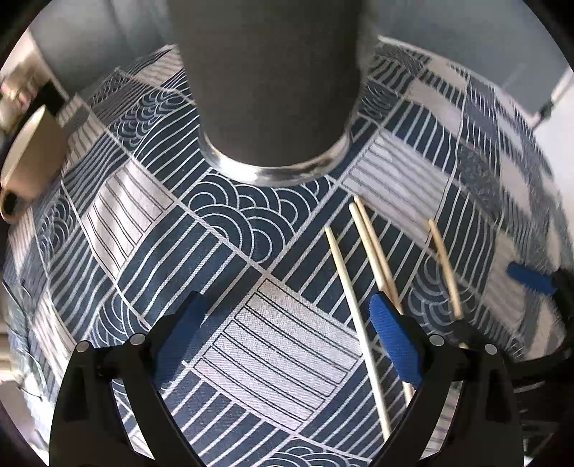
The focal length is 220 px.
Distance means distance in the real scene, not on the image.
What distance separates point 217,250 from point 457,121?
0.29m

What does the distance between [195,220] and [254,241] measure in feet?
0.14

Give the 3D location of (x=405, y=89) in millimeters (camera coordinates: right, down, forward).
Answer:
(135, -162, 183)

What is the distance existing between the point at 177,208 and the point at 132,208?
0.04m

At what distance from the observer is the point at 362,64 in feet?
0.24

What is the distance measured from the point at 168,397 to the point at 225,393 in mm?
41

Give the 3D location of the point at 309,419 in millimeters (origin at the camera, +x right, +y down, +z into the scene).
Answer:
(14, 111, 97)

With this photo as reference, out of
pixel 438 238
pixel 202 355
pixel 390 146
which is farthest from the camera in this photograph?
pixel 390 146

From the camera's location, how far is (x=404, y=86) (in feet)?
0.61

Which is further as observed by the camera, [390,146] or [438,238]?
[390,146]

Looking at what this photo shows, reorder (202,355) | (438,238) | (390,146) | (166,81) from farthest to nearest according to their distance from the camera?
(166,81), (390,146), (438,238), (202,355)

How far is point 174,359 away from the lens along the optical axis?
7.1 cm

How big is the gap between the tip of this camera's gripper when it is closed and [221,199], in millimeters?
70

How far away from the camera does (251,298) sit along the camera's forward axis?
11.9cm

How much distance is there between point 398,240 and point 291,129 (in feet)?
0.31

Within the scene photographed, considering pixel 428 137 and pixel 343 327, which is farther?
pixel 428 137

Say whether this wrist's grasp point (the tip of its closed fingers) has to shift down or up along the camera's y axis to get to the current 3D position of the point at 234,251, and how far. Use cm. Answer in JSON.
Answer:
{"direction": "up", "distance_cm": 2.4}

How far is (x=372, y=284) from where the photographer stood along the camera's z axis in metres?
0.12

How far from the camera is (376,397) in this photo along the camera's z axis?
101 mm

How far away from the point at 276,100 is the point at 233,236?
80mm

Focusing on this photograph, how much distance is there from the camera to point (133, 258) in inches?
4.80

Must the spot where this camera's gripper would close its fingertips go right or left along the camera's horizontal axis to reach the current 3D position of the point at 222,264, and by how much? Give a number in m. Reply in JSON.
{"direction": "left", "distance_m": 0.036}

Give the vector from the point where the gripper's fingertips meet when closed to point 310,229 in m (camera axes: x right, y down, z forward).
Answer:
(0.015, -0.037, 0.001)

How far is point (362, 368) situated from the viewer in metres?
0.11

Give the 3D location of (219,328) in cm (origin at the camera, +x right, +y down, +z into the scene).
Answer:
(-3.7, 5.3, 11.3)

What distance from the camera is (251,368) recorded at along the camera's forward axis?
0.351ft
